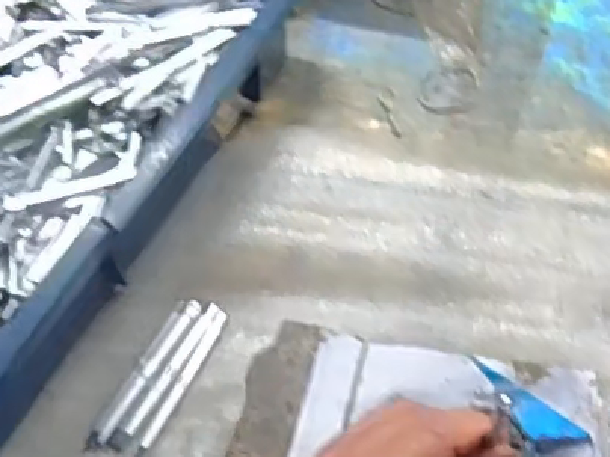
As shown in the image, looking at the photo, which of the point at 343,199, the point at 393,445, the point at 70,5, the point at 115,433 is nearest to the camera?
the point at 393,445

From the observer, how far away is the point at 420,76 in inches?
21.69

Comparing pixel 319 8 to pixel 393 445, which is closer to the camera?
pixel 393 445

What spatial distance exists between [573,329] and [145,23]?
0.305 m

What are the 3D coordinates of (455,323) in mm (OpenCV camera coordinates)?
(81, 51, 462)

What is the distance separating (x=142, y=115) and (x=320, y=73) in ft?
0.406

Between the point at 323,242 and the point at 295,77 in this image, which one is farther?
the point at 295,77

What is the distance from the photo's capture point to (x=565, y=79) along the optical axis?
543 millimetres

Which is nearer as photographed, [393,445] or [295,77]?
[393,445]

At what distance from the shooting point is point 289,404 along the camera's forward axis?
411 millimetres

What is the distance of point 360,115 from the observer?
54.3 centimetres

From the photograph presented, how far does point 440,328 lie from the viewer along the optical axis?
1.519 feet

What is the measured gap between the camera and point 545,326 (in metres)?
0.457

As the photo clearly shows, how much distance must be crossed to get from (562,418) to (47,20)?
376 millimetres

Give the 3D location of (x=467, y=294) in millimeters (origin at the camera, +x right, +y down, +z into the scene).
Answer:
(88, 36, 467)

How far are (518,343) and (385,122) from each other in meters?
0.164

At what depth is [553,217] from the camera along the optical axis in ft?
1.590

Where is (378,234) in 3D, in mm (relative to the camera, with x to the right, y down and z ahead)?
(41, 3, 483)

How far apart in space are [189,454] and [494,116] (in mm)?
272

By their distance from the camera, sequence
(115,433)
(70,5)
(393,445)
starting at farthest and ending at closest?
(70,5), (115,433), (393,445)

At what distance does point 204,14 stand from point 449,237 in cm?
20.2

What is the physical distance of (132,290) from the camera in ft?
1.582

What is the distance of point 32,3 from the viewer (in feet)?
1.779
